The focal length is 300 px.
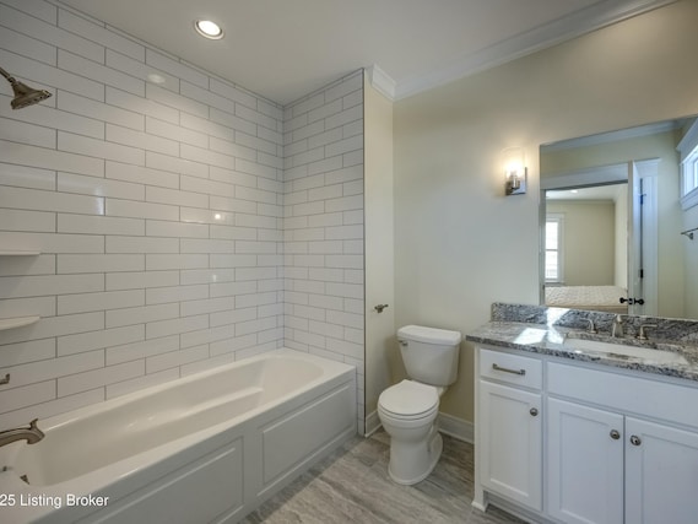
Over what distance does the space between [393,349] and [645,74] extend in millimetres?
2292

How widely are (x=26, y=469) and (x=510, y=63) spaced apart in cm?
334

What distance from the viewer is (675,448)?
3.44ft

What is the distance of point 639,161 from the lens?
1534mm

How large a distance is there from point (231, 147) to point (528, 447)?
267 cm

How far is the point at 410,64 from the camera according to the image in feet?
6.96

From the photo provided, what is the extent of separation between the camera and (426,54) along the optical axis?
78.6 inches

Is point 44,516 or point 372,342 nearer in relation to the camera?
point 44,516

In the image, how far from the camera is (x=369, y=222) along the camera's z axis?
225 centimetres

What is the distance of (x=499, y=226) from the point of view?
6.40 feet

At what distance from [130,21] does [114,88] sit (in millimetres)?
383

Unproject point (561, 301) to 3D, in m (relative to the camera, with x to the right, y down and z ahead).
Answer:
(1.30, 0.24, 1.75)

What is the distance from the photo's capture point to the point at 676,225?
1433mm

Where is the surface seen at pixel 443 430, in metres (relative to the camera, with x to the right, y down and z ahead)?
(0.73, 1.28, 2.24)

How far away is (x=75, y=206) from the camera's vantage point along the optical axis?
5.52ft

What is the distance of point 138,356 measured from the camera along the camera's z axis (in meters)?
1.90

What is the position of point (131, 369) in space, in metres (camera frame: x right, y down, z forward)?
(-1.31, 0.65, 1.88)

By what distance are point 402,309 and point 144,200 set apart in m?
1.95

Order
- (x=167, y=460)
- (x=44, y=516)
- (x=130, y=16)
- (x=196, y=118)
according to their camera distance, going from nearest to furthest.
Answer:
1. (x=44, y=516)
2. (x=167, y=460)
3. (x=130, y=16)
4. (x=196, y=118)

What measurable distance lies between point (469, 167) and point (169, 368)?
8.05ft

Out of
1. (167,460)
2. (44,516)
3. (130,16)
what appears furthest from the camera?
(130,16)

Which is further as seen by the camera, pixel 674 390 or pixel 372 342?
pixel 372 342
